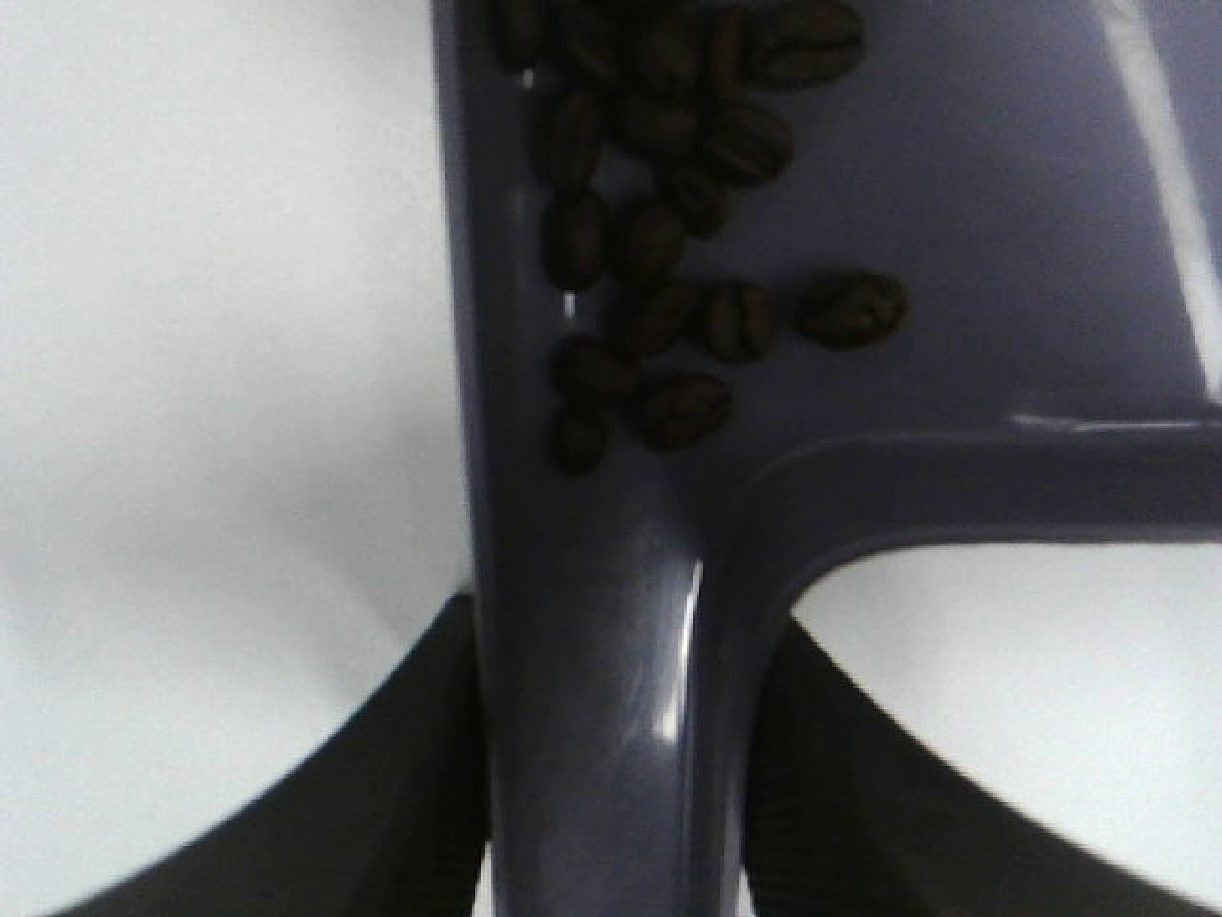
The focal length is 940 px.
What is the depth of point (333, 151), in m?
0.122
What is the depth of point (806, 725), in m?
0.087
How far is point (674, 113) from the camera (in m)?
0.114
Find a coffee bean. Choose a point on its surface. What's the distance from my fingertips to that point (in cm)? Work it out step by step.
Where the fingertips would meet: at (606, 664), depth: about 12.1 cm
Coffee bean: at (850, 310), depth: about 12.0 cm
Ahead = object depth - fingertip depth = 12.0 - 12.1 = -0.1 cm
Right of the fingertips: about 3.1 cm
Down from the fingertips: about -4.5 cm
Straight-line distance = sqrt(ahead^2 + right^2 + down^2) = sqrt((-0.1)^2 + 3.1^2 + (-4.5)^2) = 5.5 cm
